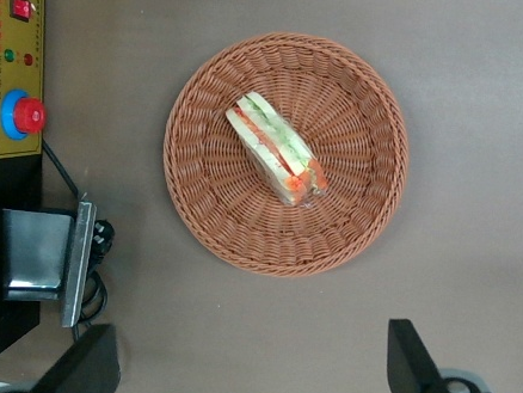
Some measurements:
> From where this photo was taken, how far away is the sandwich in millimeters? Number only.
499
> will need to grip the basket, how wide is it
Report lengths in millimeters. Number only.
292
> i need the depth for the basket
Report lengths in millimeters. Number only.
583
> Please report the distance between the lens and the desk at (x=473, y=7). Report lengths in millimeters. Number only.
598
